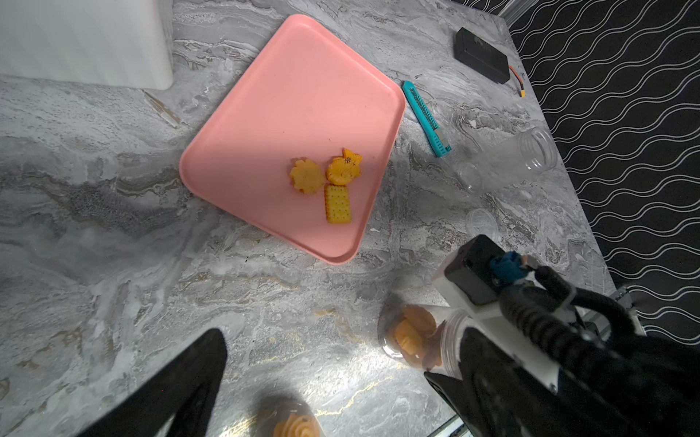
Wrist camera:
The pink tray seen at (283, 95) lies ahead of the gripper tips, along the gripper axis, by 30cm.
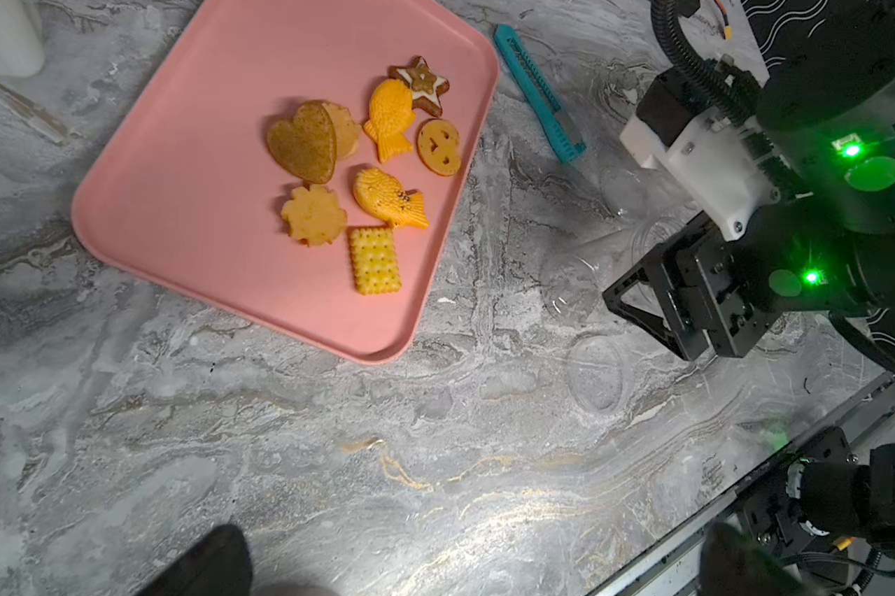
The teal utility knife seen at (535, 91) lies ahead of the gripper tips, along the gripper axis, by 43cm.
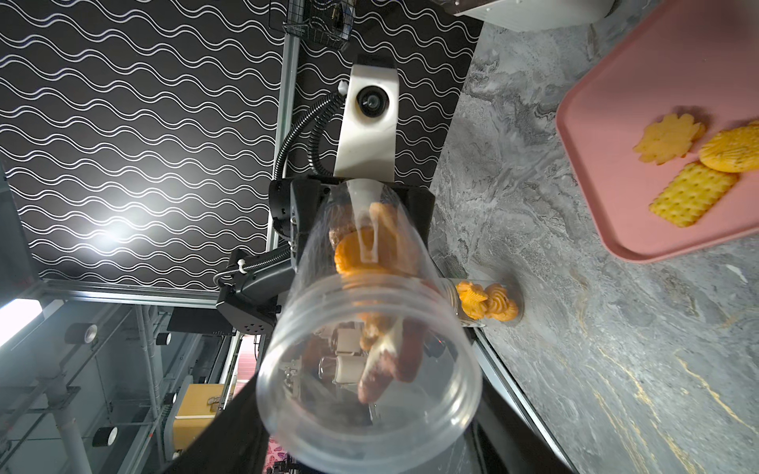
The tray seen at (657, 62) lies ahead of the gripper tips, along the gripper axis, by 25cm.
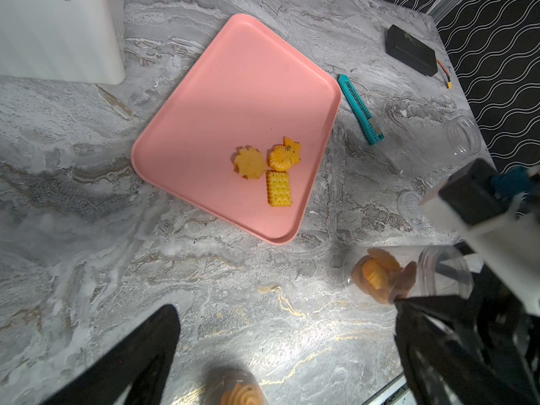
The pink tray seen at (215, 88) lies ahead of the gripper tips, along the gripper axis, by 29cm.
